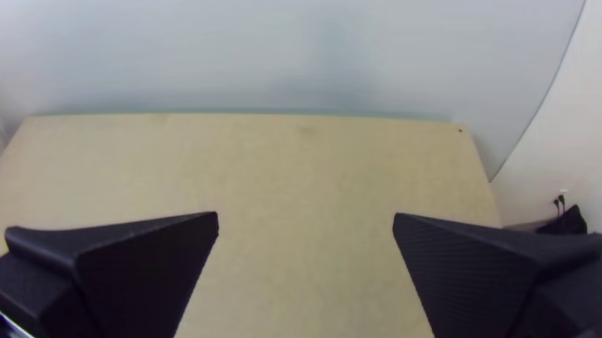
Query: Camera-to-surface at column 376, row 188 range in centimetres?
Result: 41.5 centimeters
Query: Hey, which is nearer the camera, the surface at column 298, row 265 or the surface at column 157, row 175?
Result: the surface at column 298, row 265
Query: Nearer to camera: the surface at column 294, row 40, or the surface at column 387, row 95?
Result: the surface at column 294, row 40
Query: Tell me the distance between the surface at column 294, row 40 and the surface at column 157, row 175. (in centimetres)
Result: 33.0 centimeters
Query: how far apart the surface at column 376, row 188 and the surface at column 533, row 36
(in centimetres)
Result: 46.0 centimeters
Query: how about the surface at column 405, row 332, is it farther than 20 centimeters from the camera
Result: yep
